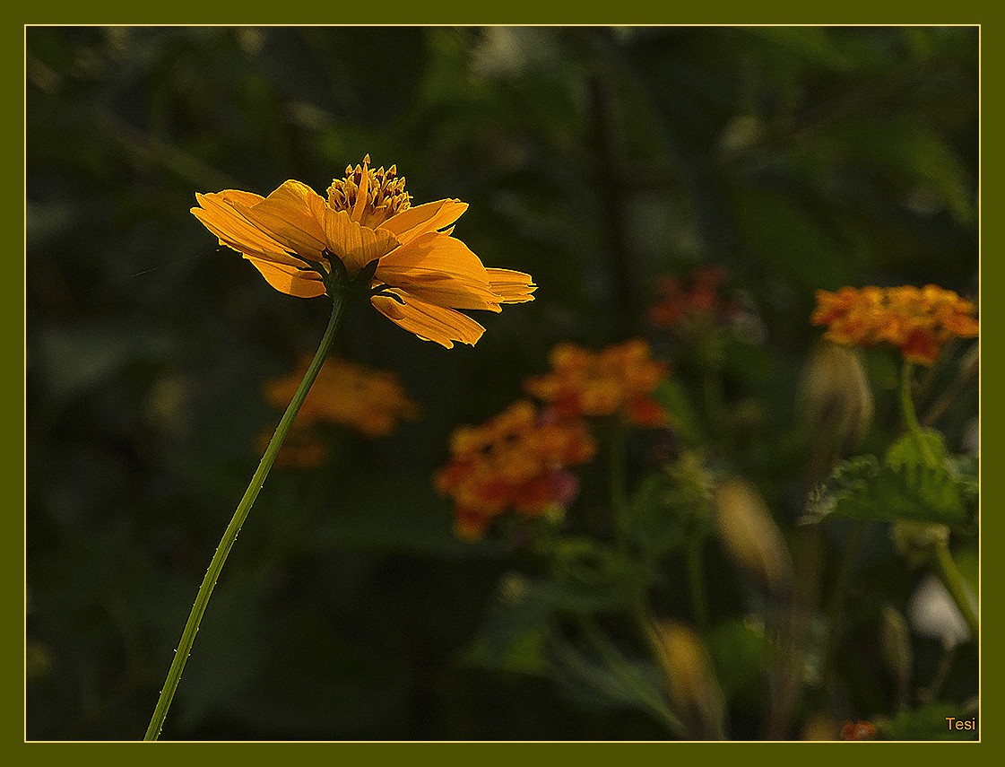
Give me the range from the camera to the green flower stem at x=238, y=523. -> 25.8 cm
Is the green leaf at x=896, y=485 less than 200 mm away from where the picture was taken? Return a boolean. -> false
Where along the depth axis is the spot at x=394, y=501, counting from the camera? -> 52.5 cm
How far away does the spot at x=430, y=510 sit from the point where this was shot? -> 51.8 cm
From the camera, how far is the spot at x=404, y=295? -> 28.8 cm
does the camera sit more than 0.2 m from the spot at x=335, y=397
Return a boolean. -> true
